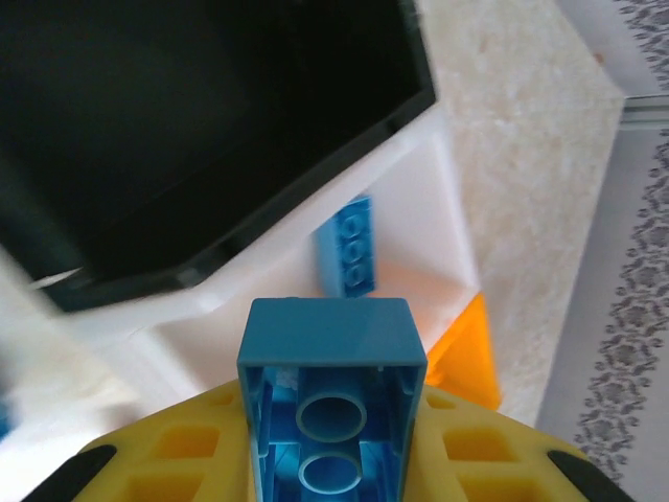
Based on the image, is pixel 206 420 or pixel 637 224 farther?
pixel 637 224

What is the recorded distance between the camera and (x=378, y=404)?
0.268 feet

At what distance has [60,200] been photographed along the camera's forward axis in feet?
0.556

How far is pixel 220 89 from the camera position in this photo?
0.202 meters

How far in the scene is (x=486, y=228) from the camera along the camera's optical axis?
400mm

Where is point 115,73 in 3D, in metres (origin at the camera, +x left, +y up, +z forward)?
(0.090, 0.077, 0.173)

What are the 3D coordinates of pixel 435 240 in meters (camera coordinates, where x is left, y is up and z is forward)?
(-0.067, 0.009, 0.256)

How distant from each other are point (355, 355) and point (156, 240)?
0.371ft

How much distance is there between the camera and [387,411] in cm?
8.1

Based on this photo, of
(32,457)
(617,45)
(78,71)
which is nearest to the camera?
(78,71)

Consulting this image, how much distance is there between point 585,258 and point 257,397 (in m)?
0.714

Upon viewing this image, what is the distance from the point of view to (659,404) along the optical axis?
1.853 feet

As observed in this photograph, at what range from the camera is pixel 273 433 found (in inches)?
3.21

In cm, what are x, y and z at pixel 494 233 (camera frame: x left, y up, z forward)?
(-16.9, 2.1, 41.4)

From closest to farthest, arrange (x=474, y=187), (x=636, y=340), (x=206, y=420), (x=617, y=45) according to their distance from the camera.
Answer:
(x=206, y=420)
(x=474, y=187)
(x=617, y=45)
(x=636, y=340)

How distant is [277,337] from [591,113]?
58.1cm

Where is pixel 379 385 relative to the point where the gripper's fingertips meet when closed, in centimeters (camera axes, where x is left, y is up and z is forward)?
(-0.9, 0.9, -1.3)

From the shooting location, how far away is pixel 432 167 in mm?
215

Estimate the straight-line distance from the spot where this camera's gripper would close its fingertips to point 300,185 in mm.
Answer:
85

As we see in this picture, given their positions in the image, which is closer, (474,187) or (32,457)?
(32,457)

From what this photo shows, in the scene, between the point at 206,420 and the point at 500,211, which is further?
the point at 500,211

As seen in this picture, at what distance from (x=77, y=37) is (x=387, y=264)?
0.211m

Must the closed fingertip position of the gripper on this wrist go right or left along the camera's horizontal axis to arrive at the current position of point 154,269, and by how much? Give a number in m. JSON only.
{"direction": "left", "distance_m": 0.058}

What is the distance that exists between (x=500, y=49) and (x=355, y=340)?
0.368 m

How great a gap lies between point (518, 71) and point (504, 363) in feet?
1.070

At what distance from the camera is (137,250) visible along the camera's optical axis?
0.154 metres

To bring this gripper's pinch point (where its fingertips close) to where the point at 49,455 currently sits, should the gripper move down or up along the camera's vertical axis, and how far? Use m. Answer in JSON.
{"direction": "down", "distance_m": 0.059}
